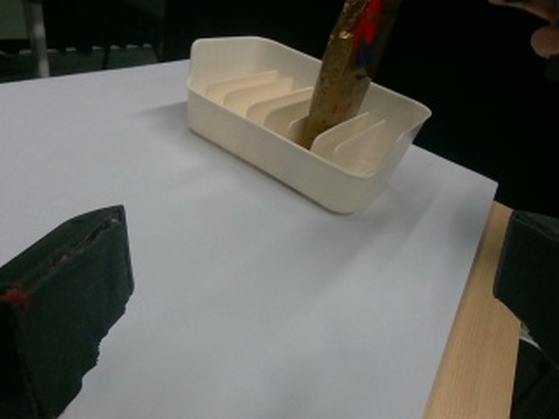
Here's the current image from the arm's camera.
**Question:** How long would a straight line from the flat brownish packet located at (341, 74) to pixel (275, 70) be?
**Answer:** around 150 mm

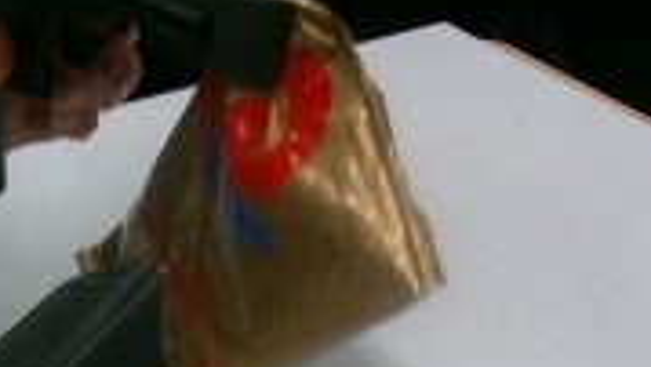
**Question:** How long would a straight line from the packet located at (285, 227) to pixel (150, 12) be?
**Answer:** around 63 mm

